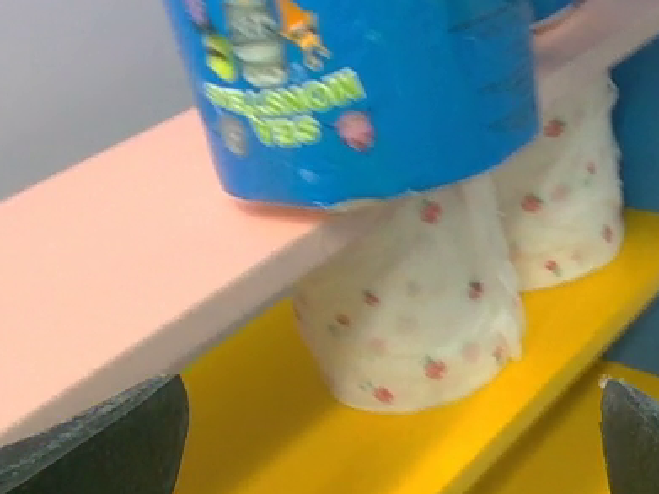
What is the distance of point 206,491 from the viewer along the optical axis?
33.2 cm

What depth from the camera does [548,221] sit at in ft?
1.212

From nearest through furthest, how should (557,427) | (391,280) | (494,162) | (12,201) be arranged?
(494,162) → (391,280) → (12,201) → (557,427)

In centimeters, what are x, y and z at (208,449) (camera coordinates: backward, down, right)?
(-35.6, 9.9, -5.8)

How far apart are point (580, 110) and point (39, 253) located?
9.82 inches

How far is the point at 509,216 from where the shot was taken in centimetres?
36.9

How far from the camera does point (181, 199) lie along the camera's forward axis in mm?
293

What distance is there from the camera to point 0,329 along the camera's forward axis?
0.239 m

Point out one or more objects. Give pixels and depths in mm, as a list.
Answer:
- yellow boards (381, 476): 306 mm

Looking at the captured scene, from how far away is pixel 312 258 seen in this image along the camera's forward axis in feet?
0.765

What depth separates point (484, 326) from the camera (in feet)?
1.070

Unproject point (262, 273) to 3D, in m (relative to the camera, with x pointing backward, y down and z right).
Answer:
(-0.223, 0.008, -0.019)

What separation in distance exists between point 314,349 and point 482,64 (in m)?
0.179

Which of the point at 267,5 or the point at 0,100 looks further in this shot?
the point at 0,100

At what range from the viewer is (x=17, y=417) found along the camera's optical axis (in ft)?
0.618

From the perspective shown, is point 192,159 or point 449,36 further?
point 192,159

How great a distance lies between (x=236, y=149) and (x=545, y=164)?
18.2cm
